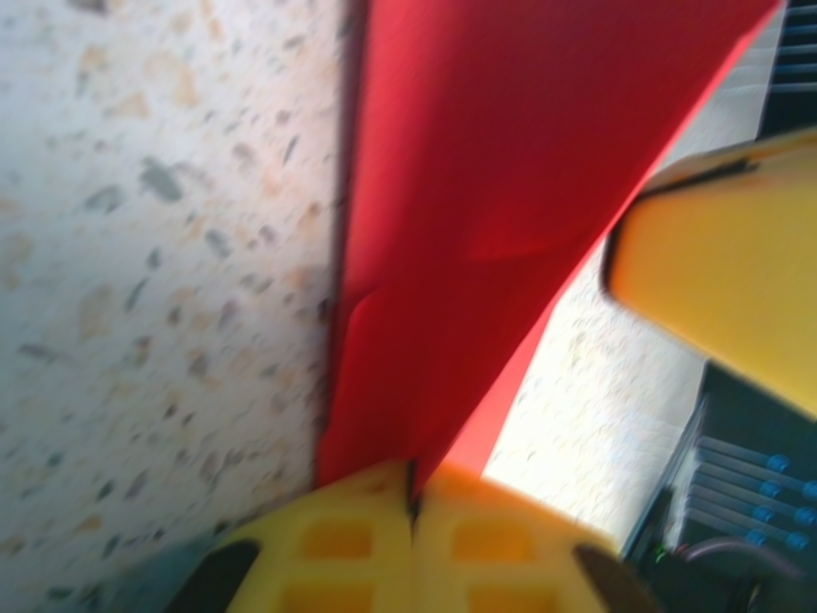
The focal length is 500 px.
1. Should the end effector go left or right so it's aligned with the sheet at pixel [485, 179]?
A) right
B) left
A
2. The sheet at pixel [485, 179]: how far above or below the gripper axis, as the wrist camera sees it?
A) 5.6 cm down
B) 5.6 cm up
B
